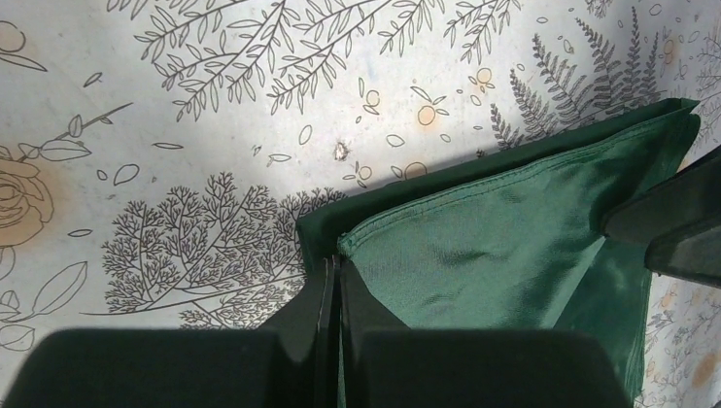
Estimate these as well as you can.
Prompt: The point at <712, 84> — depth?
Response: Close to 27.6 cm.

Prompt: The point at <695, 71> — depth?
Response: Close to 26.3 cm.

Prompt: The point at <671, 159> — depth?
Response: Close to 24.0 cm.

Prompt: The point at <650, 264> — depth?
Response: Close to 17.7 cm.

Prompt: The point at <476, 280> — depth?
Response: Close to 19.8 cm.

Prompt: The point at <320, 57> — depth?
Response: Close to 14.5 cm.

